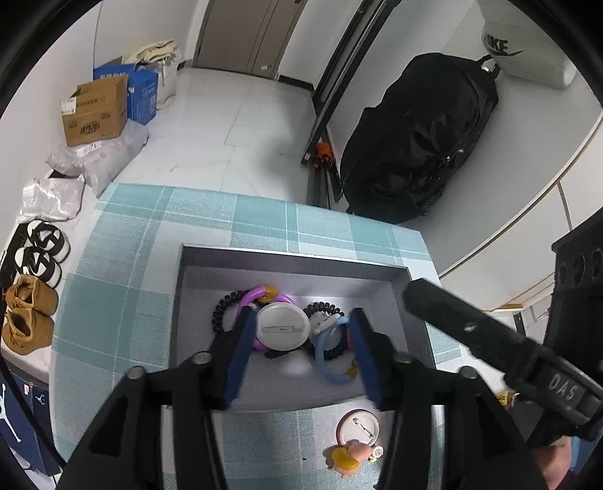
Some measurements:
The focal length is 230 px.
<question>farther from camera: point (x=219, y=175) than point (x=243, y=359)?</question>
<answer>yes</answer>
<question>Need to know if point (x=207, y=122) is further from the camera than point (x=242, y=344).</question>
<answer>yes</answer>
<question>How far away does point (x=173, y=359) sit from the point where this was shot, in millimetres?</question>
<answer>105</answer>
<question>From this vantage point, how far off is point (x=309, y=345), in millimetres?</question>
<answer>182</answer>
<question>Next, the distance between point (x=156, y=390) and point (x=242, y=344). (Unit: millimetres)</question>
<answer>42</answer>
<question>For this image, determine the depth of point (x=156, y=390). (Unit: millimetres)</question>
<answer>59</answer>
